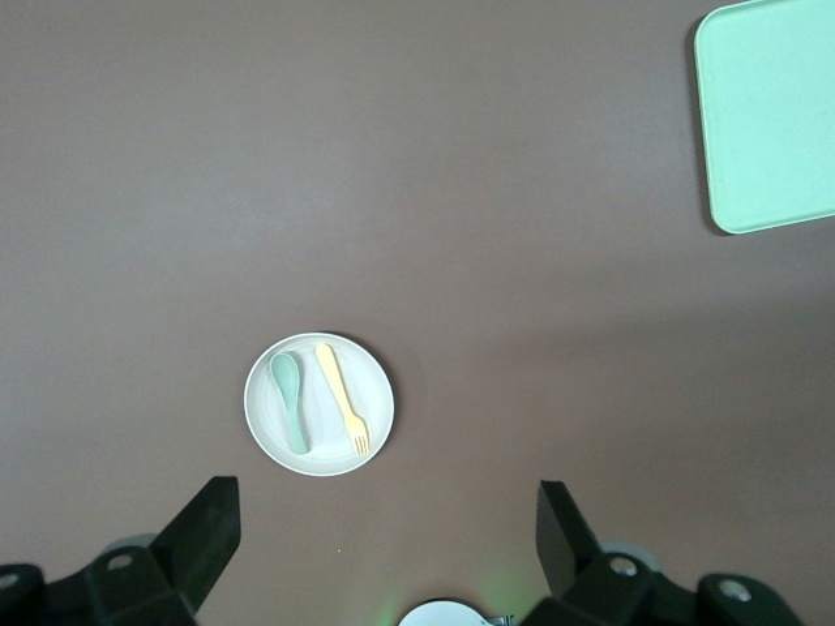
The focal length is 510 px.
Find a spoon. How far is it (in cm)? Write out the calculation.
Pixel: (282, 364)
Edges: (280, 353), (306, 451)
Span in the image = √((306 − 280)² + (451 − 353)²) = 101 px
Real span ≈ 14.0 cm
Distance = focal length × real span / span in the image = 510 × 14.0 / 101 = 70.7 cm
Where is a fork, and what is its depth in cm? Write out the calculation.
Pixel: (355, 427)
Edges: (320, 343), (366, 452)
Span in the image = √((366 − 320)² + (452 − 343)²) = 118 px
Real span ≈ 16.2 cm
Distance = focal length × real span / span in the image = 510 × 16.2 / 118 = 70.0 cm
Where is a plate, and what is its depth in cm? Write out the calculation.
Pixel: (332, 455)
Edges: (244, 404), (393, 404)
Span in the image = 393 − 244 = 149 px
Real span ≈ 19.9 cm
Distance = focal length × real span / span in the image = 510 × 19.9 / 149 = 68.1 cm
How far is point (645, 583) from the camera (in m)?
0.099
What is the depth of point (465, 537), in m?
0.719
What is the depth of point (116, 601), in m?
0.091
